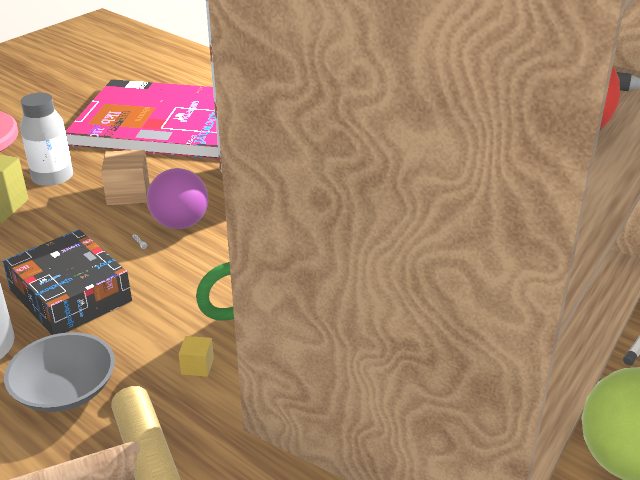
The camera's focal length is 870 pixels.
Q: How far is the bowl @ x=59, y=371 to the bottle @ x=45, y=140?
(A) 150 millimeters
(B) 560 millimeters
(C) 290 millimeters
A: C
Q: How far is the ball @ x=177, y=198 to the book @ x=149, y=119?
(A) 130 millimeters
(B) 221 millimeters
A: B
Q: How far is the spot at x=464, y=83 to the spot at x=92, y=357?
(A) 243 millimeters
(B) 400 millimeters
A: B
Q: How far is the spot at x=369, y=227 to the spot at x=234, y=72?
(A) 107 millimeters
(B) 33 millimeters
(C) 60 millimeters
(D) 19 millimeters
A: A
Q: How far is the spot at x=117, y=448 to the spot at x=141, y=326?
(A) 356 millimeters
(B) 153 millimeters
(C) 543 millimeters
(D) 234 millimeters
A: B
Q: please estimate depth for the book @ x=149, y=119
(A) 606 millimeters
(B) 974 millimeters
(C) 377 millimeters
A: B
